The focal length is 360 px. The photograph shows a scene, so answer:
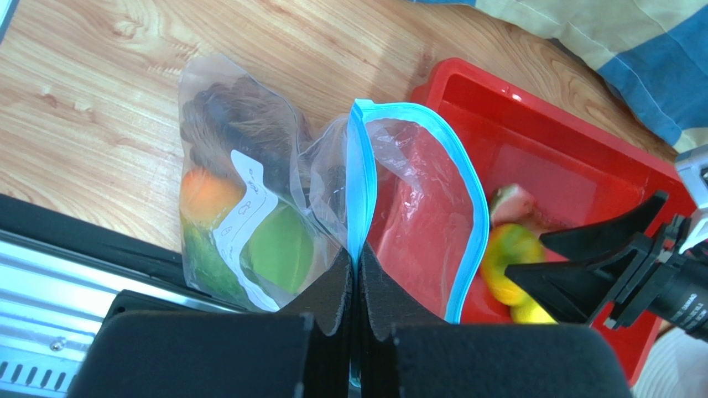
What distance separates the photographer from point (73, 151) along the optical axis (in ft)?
0.992

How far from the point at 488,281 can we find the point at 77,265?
0.404m

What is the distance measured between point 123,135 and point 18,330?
196 millimetres

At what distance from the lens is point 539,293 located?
1.026 ft

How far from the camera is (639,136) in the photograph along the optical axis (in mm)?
502

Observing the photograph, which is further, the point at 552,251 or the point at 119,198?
the point at 552,251

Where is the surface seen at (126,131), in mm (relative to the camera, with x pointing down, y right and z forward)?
(-62, -203, 312)

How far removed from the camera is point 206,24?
0.315m

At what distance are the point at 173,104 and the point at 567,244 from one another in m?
0.408

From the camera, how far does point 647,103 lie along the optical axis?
0.421m

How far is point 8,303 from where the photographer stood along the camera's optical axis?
0.308 meters

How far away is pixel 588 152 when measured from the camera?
1.425 feet

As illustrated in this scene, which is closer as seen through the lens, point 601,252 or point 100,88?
point 100,88

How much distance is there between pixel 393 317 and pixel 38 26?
1.207 feet

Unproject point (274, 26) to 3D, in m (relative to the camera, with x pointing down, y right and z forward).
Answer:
(-0.164, -0.079, 0.332)

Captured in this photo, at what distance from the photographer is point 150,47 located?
0.305 metres

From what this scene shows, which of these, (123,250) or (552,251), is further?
(552,251)

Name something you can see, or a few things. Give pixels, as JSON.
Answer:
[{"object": "blue zip strip", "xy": [359, 178]}]
